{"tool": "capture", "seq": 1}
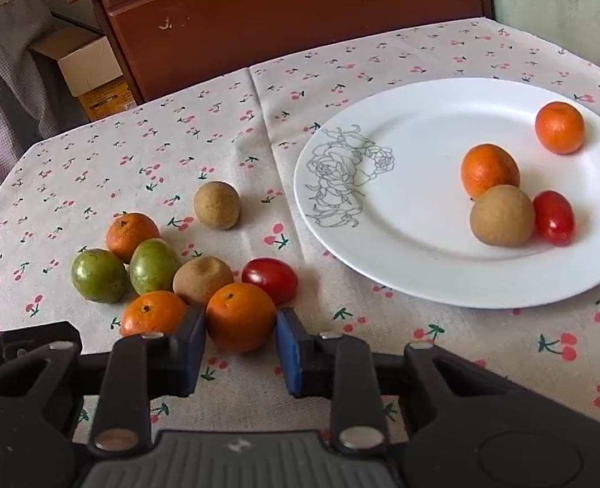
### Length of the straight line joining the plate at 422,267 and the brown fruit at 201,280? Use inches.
around 3.8 inches

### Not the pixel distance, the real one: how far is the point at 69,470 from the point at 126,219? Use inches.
around 7.6 inches

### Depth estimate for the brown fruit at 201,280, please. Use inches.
around 7.1 inches

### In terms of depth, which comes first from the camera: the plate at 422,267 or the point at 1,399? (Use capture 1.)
the point at 1,399

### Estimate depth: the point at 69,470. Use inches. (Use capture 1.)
around 1.8 inches

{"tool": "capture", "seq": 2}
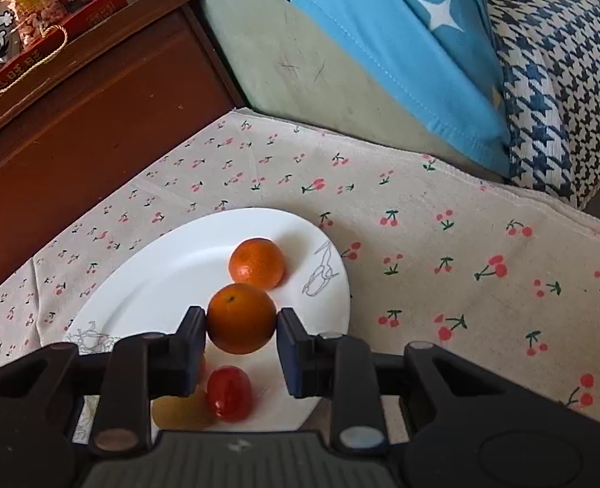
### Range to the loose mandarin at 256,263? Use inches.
around 8.9 inches

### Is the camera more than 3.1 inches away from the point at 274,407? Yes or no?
yes

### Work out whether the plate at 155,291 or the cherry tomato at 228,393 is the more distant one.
the plate

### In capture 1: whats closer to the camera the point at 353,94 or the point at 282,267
the point at 282,267

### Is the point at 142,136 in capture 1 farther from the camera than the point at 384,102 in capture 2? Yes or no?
yes

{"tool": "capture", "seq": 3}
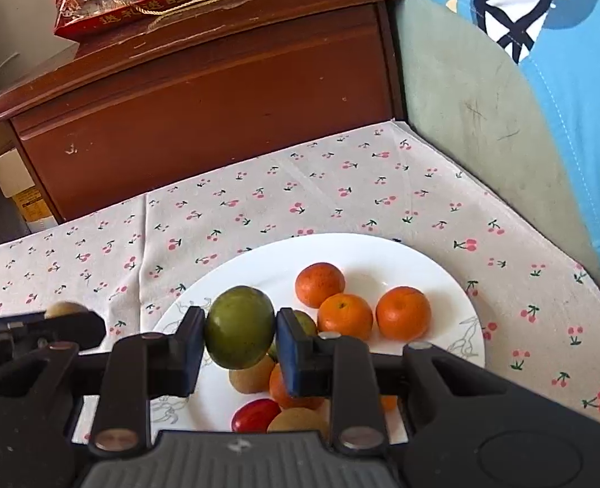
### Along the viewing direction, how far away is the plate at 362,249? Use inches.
around 11.5 inches

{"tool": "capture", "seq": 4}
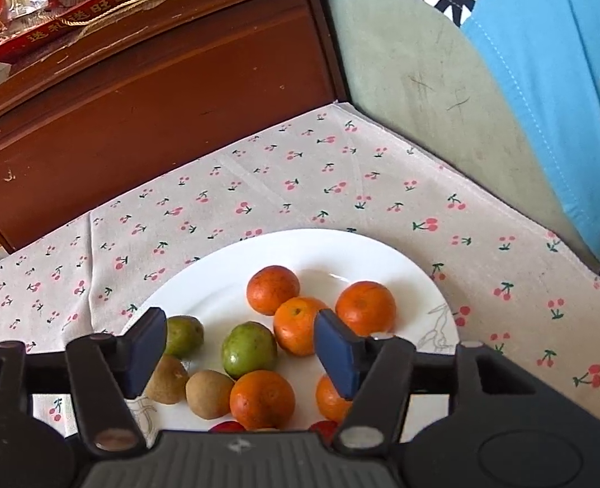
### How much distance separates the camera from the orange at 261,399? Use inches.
around 7.2 inches

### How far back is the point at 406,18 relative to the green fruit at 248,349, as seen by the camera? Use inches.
around 2.5 inches

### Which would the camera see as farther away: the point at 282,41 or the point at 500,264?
the point at 282,41

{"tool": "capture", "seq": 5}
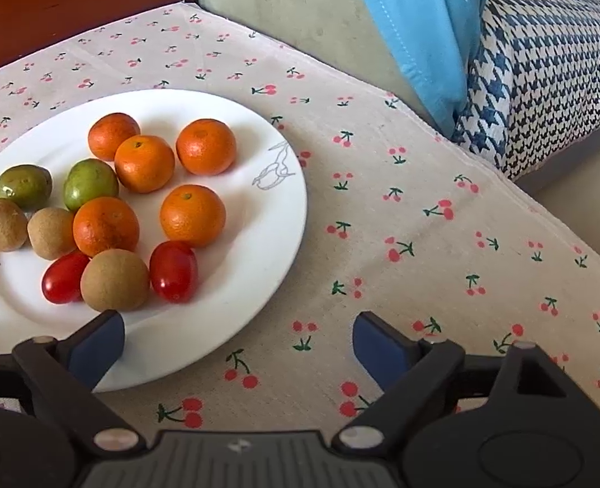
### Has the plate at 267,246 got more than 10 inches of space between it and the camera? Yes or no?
no

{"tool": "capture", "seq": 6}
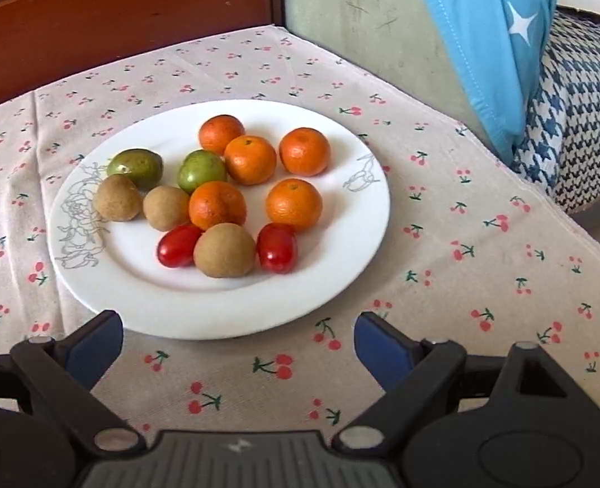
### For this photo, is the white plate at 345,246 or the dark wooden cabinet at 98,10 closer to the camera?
the white plate

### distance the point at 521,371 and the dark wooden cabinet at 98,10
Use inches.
around 18.5 inches

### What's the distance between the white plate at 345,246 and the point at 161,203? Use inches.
around 4.0 inches

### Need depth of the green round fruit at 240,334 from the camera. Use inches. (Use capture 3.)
around 5.1 inches

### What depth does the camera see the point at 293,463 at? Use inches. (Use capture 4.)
around 2.1 inches

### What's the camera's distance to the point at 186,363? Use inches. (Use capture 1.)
around 3.8 inches

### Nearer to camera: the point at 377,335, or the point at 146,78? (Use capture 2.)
the point at 377,335

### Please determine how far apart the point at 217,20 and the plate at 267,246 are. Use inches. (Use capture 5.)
around 10.9 inches

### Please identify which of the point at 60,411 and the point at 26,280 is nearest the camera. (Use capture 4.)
the point at 60,411

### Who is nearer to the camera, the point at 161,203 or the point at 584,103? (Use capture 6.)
the point at 161,203

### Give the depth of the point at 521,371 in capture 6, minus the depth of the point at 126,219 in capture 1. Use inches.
-5.6 inches

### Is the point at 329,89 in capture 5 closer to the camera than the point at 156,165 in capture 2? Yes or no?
yes

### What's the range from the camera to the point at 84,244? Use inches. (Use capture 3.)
around 15.3 inches

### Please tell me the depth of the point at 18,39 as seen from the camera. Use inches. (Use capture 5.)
around 12.4 inches

